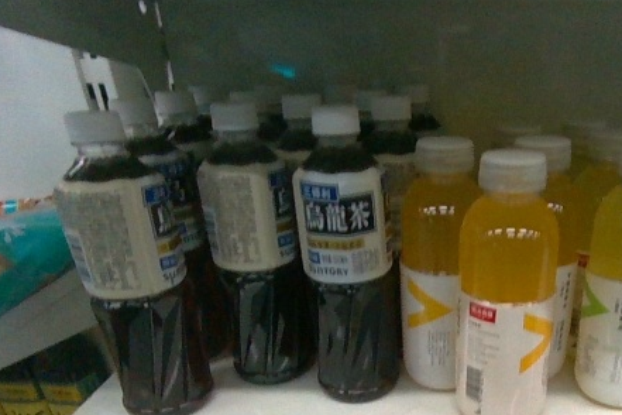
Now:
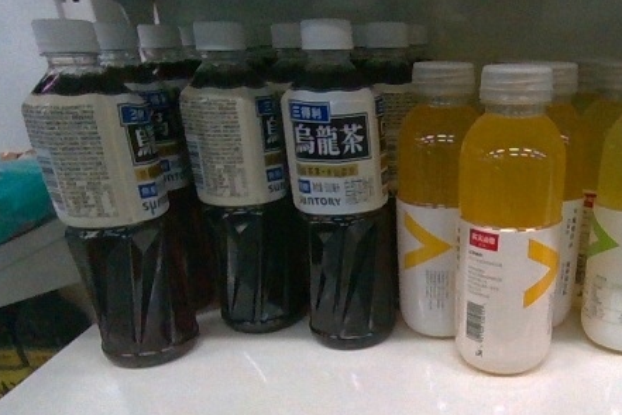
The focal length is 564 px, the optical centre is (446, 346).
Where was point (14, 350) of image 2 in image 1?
[31, 385]
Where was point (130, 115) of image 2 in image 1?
[152, 195]
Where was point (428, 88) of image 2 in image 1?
[430, 165]
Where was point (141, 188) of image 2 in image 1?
[162, 260]
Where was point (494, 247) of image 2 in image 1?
[492, 320]
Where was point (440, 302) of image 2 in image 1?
[441, 359]
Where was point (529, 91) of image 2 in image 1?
[524, 181]
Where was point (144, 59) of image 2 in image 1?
[160, 123]
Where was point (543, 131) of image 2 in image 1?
[538, 213]
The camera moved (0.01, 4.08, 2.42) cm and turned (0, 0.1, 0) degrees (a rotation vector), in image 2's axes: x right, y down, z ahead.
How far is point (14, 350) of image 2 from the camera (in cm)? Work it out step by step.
In image 1: (31, 385)
Lens distortion: small
Corrected for the turn = (31, 385) rotated by (0, -0.1, 0) degrees = (29, 385)
Disparity in y = 385 - 350 = 35 px
Pixels from centre = 385 - 346 = 39 px
Depth = (focal length × move down - pixels from centre × move ahead) / disparity = (564 × 4.08 - 39 × 2.42) / 35 = (2301.12 - 94.38) / 35 = 2206.74 / 35 = 63.0 cm
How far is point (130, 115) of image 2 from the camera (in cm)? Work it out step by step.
In image 1: (152, 195)
Lens distortion: small
Corrected for the turn = (152, 195) rotated by (0, -0.1, 0) degrees = (151, 195)
Disparity in y = 195 - 115 = 80 px
Pixels from centre = 195 - 346 = -151 px
Depth = (focal length × move down - pixels from centre × move ahead) / disparity = (564 × 4.08 - (-151) × 2.42) / 80 = (2301.12 - (-365.42)) / 80 = 2666.54 / 80 = 33.3 cm
